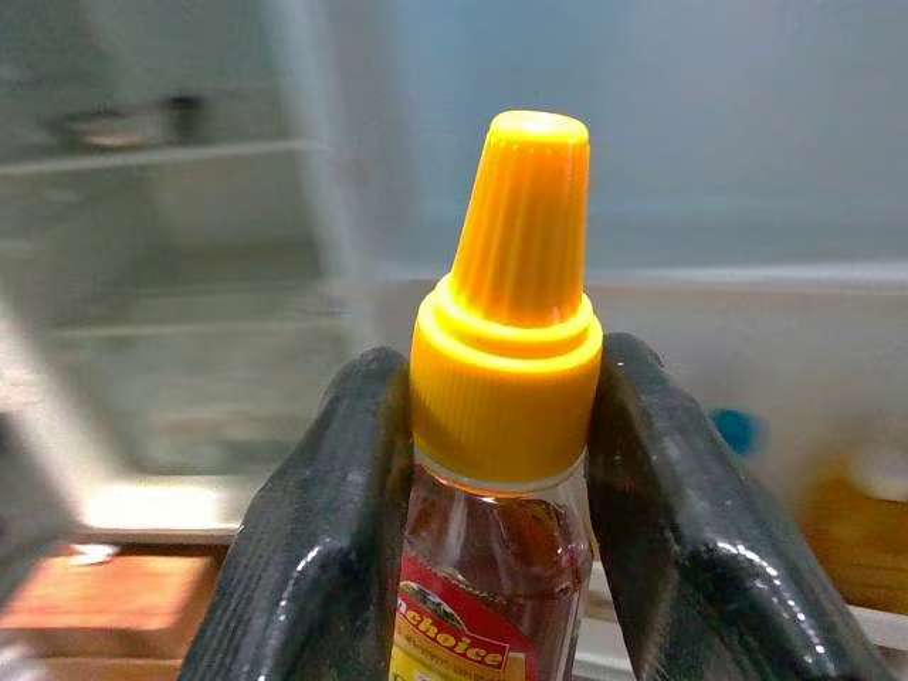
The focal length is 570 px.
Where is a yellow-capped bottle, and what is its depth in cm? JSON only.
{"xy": [505, 355], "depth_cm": 7.3}
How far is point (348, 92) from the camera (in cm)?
26.2
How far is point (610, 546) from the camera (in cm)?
8.4
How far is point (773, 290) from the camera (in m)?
0.26
